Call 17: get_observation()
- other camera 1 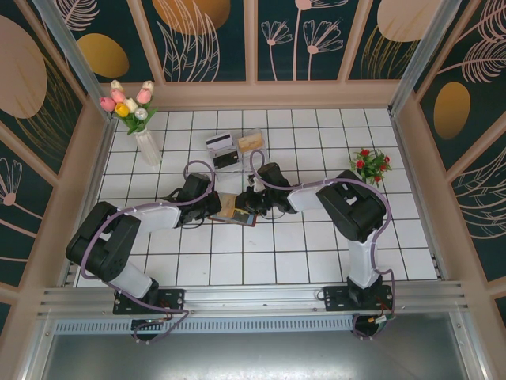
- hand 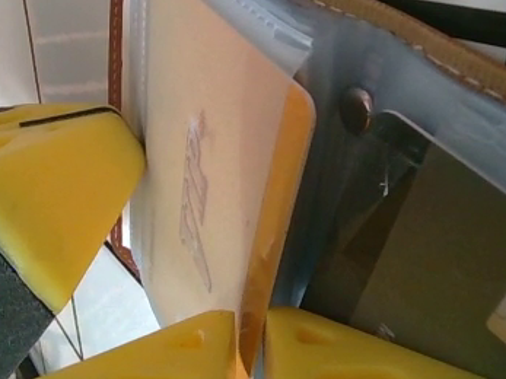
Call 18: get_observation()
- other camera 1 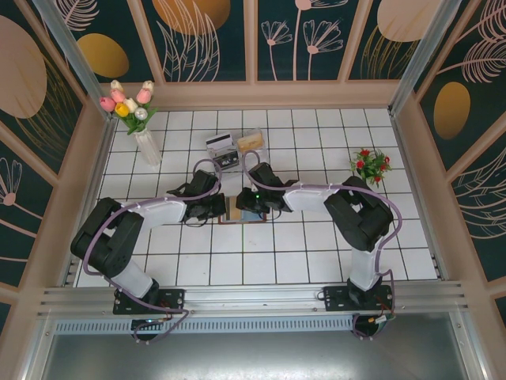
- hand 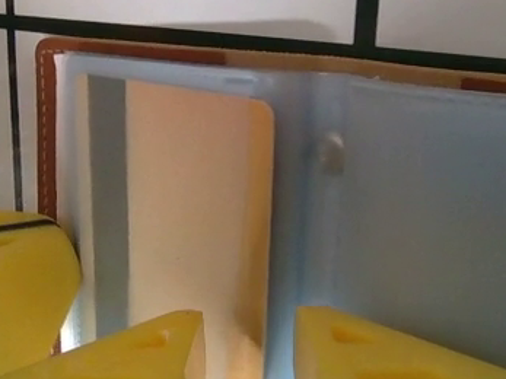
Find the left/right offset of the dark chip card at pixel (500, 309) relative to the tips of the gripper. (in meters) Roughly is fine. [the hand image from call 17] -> 0.03 m right, approximately.
